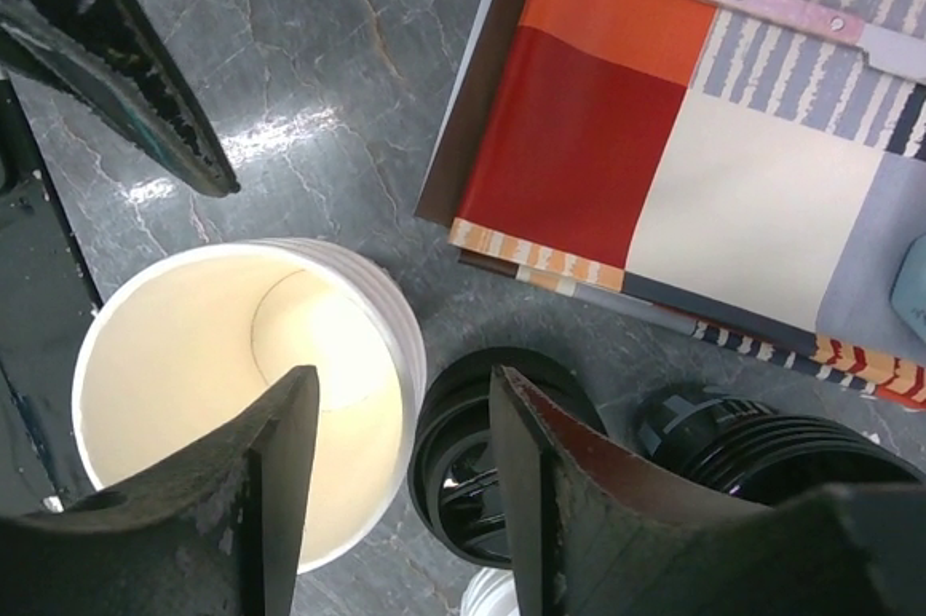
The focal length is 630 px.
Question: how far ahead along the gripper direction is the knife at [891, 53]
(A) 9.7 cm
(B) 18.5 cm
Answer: B

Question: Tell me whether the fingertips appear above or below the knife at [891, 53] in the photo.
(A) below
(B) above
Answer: A

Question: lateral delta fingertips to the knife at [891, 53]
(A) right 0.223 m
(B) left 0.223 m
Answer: A

